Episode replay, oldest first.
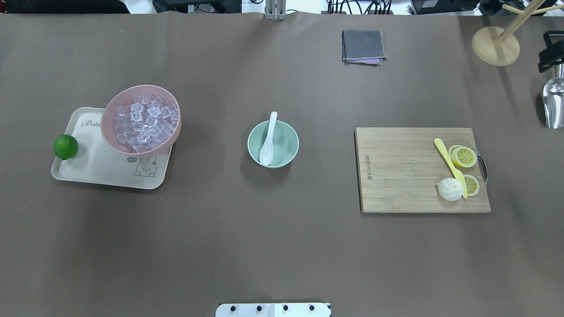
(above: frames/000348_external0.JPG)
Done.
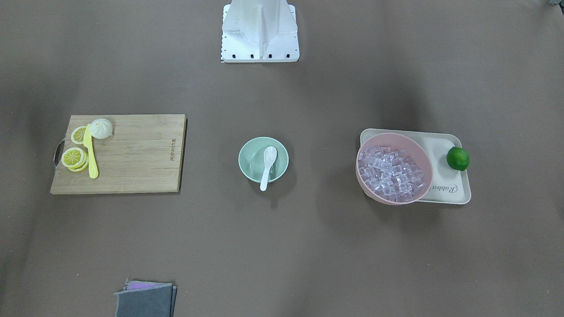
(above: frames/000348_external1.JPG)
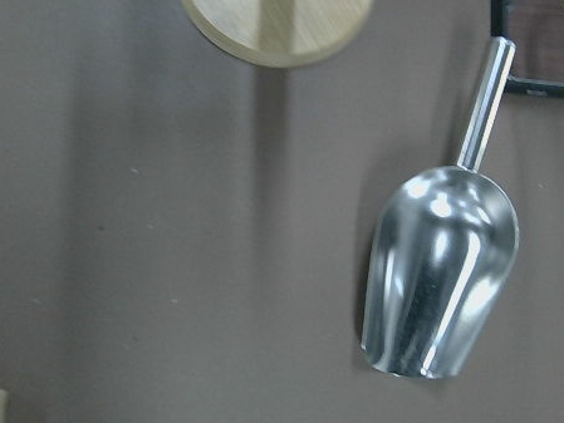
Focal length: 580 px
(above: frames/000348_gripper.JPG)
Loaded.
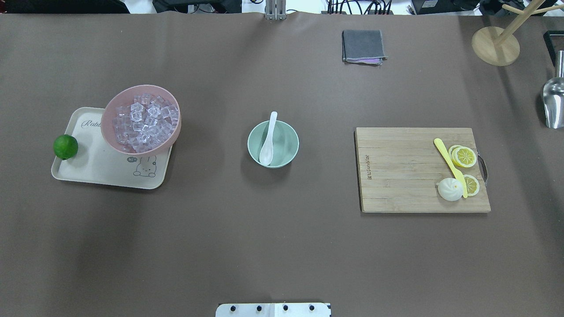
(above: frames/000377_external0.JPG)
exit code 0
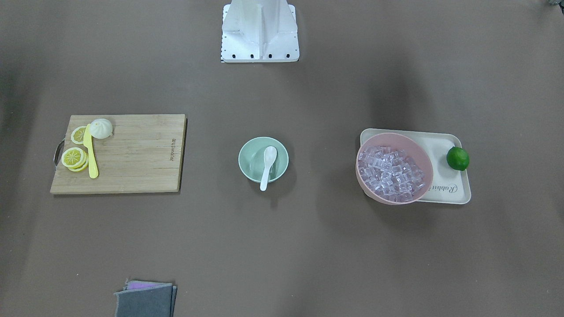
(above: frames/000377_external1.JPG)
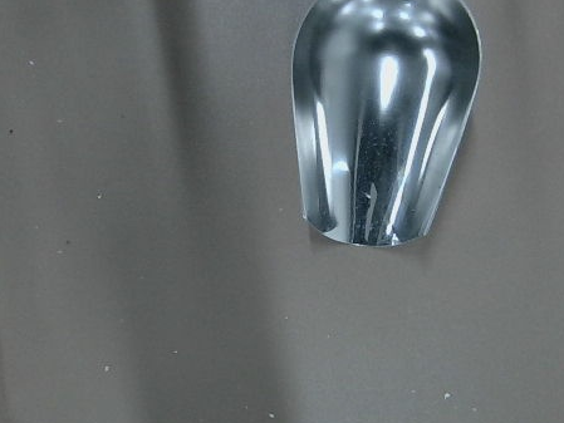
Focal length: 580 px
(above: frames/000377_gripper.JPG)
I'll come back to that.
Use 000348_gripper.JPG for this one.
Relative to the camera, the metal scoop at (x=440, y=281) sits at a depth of 390 millimeters.
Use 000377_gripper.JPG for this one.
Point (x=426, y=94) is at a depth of 303 millimeters.
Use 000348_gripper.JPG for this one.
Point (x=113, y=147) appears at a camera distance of 394 millimeters.
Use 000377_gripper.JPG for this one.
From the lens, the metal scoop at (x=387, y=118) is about 307 millimeters away.
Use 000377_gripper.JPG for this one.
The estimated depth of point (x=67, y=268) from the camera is 350 millimeters.
